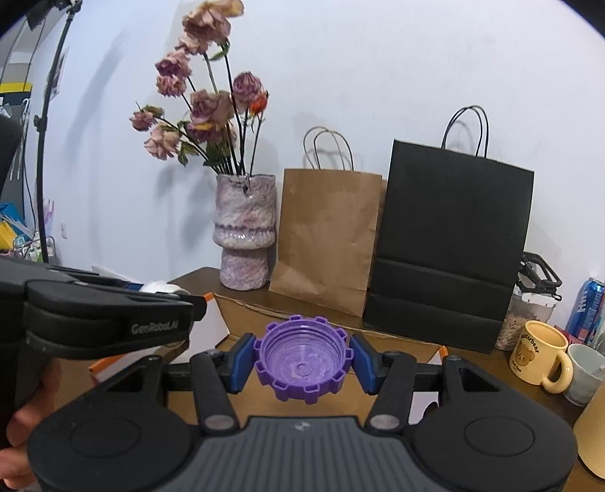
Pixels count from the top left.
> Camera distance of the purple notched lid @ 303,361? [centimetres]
14.3 centimetres.
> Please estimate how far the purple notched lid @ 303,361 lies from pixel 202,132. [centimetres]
44.5 centimetres.
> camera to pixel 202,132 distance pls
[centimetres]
42.5 centimetres.
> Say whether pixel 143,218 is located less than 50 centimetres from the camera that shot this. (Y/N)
N.
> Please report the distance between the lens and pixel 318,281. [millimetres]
558 millimetres.
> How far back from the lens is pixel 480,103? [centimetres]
40.2 centimetres.
